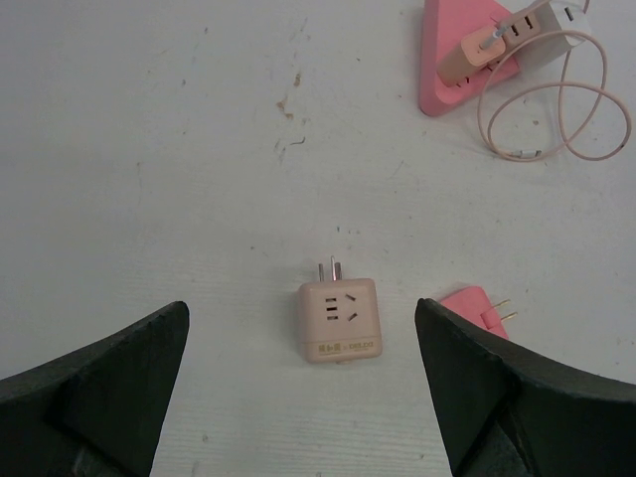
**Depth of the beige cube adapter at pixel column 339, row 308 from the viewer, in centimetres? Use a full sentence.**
The estimated depth of the beige cube adapter at pixel column 339, row 308 from the camera is 27.6 cm.

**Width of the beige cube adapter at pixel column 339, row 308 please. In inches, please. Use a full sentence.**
From the image, the width of the beige cube adapter at pixel column 339, row 308 is estimated at 2.2 in.

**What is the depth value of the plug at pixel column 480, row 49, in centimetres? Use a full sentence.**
The distance from the camera to the plug at pixel column 480, row 49 is 32.6 cm.

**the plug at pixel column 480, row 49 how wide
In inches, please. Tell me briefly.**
The plug at pixel column 480, row 49 measures 1.1 in across.

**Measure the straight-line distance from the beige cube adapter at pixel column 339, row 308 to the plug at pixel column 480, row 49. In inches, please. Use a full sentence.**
distance from the beige cube adapter at pixel column 339, row 308 to the plug at pixel column 480, row 49 is roughly 9.8 in

